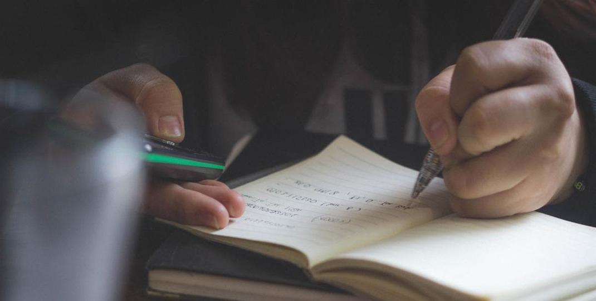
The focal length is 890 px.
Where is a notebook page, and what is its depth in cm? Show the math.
Pixel: (333, 203)
Edges: (195, 228), (444, 188)
Apparent span = sqrt((444 - 195)**2 + (228 - 188)**2) = 252 px
Real span ~ 13.8 cm
Distance from the camera = focal length * real span / apparent span = 890 * 13.8 / 252 = 48.7 cm
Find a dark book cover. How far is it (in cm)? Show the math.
Pixel: (227, 262)
Edges: (157, 249), (341, 291)
Apparent span = sqrt((341 - 157)**2 + (291 - 249)**2) = 189 px
Real span ~ 9.0 cm
Distance from the camera = focal length * real span / apparent span = 890 * 9.0 / 189 = 42.4 cm
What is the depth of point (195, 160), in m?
0.474
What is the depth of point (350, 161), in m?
0.553
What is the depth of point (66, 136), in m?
0.324
